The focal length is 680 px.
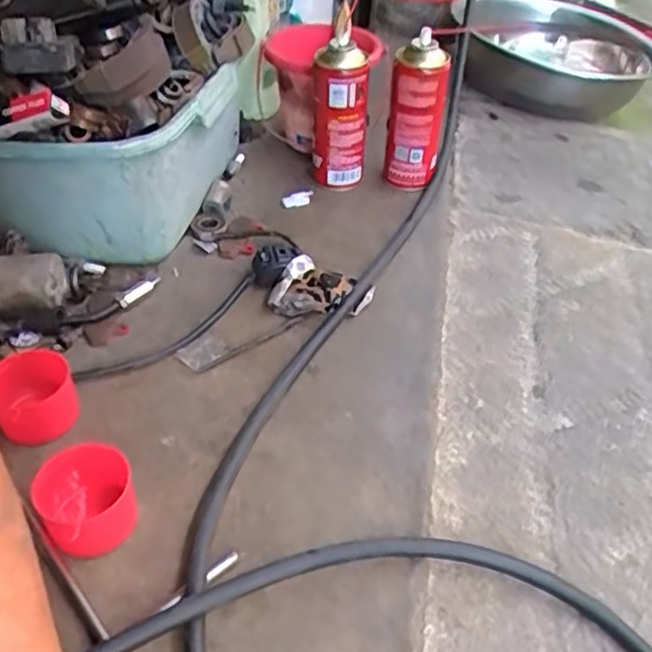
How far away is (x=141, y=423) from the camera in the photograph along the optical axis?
0.584 metres

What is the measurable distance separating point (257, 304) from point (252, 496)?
0.774 ft

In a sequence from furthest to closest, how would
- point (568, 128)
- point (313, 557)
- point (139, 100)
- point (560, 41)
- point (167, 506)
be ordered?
point (560, 41) > point (568, 128) > point (139, 100) > point (167, 506) > point (313, 557)

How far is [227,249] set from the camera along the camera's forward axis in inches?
30.69

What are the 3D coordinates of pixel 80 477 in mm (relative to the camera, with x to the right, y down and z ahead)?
(-185, 114, 510)

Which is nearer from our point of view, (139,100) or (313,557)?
(313,557)

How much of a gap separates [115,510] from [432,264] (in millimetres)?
446

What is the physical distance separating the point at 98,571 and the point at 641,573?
408 millimetres

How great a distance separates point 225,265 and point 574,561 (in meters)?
0.463

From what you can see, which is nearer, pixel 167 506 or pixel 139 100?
pixel 167 506

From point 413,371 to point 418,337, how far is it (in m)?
0.052

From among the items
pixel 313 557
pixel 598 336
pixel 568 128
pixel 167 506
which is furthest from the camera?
pixel 568 128

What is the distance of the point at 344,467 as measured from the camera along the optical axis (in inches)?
22.13

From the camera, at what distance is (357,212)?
85.5 centimetres

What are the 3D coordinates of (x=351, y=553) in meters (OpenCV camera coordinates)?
(0.018, 0.160, 0.478)

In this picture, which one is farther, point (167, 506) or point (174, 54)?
point (174, 54)

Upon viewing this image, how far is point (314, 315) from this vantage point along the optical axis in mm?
694

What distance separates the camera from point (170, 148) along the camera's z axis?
0.678m

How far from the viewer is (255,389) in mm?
611

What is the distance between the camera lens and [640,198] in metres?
0.938

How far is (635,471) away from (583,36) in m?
1.002

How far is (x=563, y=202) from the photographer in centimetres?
89.2

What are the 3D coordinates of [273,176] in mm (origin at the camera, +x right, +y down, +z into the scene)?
(-71, -204, 921)
